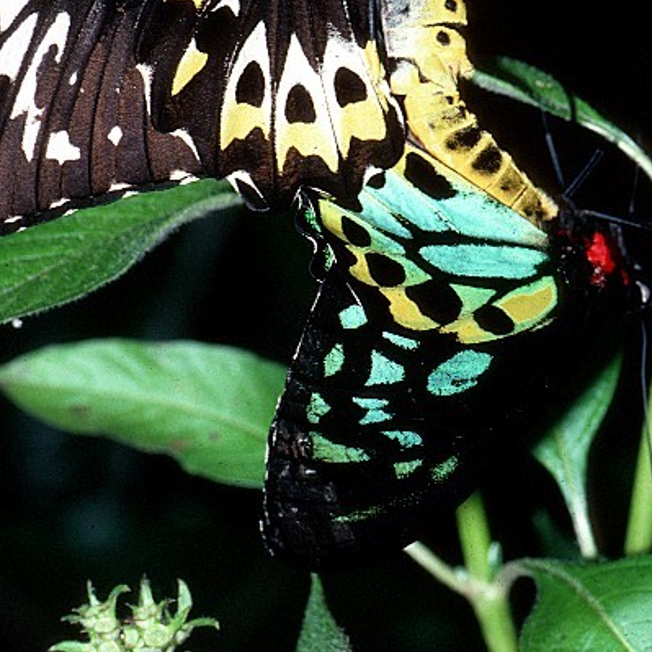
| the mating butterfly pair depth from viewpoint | 11.9 inches |
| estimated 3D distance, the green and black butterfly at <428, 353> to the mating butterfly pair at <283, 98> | 1.7 inches |
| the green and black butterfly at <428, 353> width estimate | 1.7 inches |
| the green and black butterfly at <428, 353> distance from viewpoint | 11.7 inches |
